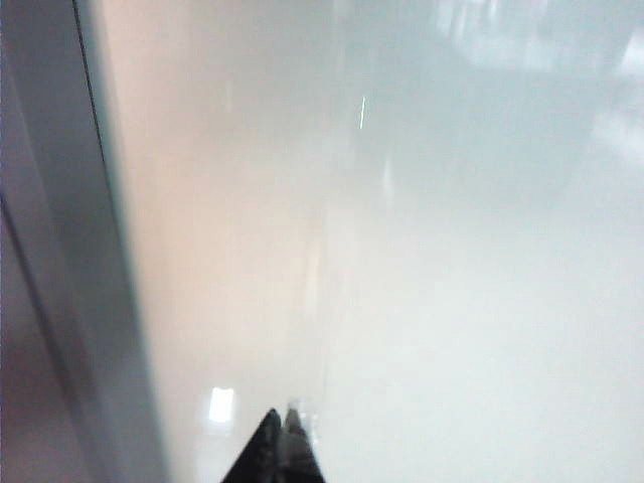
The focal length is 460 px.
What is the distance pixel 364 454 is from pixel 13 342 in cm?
28.6

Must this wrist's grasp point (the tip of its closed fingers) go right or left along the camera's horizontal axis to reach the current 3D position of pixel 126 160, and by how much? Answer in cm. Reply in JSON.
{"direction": "left", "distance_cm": 11.8}

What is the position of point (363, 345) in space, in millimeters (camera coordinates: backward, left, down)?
(-333, -26, 77)

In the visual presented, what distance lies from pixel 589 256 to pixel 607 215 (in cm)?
2.7

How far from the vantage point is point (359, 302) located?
0.314 metres

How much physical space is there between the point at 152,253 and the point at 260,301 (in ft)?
0.269

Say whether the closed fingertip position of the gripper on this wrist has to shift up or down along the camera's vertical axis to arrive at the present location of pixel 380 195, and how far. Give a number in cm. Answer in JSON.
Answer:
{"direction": "up", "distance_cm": 6.4}

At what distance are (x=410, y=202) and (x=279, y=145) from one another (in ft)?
0.277

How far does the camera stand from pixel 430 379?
1.116ft

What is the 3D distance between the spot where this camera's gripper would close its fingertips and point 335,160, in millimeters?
191

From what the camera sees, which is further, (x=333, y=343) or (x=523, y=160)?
(x=333, y=343)

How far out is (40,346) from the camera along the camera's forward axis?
1.085 ft

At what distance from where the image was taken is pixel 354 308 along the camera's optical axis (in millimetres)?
317

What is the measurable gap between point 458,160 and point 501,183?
0.028 meters

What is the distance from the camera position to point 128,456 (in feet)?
1.311

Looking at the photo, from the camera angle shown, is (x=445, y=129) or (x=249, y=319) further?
(x=249, y=319)

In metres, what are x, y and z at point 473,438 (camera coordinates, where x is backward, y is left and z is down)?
(-0.366, -0.116, 0.158)

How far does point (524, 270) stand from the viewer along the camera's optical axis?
0.284 meters

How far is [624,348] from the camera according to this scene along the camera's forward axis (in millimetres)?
303

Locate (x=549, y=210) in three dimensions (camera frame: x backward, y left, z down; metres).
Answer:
(-0.264, -0.127, -0.017)

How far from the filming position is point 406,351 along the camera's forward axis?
0.330 metres

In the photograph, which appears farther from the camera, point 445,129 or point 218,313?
point 218,313

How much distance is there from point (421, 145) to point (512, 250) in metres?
0.087

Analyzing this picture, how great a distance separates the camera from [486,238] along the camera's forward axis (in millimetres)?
278

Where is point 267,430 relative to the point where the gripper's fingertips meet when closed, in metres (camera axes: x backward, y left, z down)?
(0.007, 0.003, 0.000)
